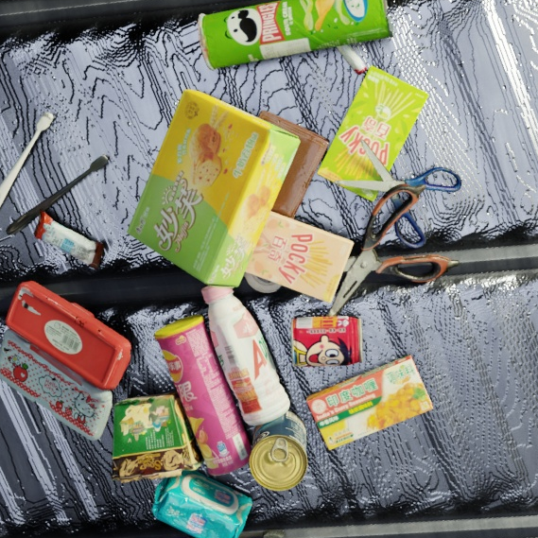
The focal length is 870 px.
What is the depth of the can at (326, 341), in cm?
115.9
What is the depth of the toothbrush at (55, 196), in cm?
118.2
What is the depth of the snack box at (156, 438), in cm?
118.6
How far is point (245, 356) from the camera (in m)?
1.14
